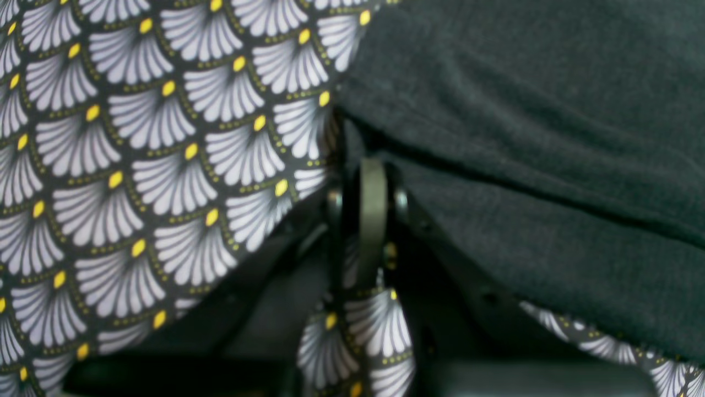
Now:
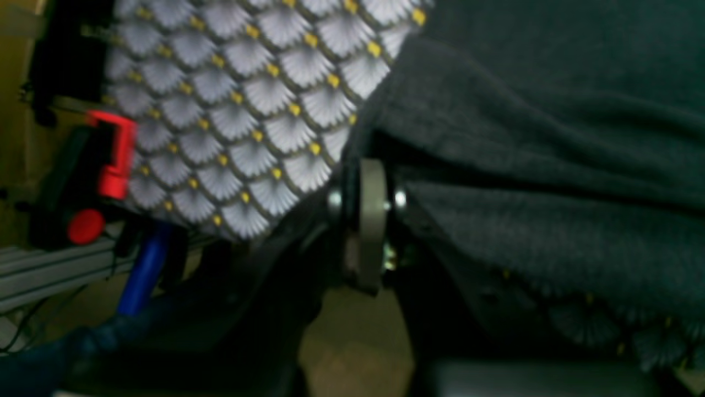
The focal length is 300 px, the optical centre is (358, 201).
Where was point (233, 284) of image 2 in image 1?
on the gripper
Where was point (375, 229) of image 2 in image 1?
moved
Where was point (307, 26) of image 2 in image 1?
[76, 323]
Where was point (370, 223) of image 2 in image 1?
moved
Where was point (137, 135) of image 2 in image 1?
out of view
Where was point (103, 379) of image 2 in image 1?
on the gripper
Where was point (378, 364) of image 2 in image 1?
out of view
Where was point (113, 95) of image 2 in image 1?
out of view
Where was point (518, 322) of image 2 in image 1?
on the gripper
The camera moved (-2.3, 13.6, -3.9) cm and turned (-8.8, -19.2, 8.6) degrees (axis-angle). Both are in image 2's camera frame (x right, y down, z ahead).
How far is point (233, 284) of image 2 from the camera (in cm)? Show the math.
Match in image 1: it moves with the camera, so can't triangulate
Depth ≈ 6.5 cm
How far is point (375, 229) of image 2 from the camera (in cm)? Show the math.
Match in image 1: it moved, so can't triangulate
Depth ≈ 9.5 cm
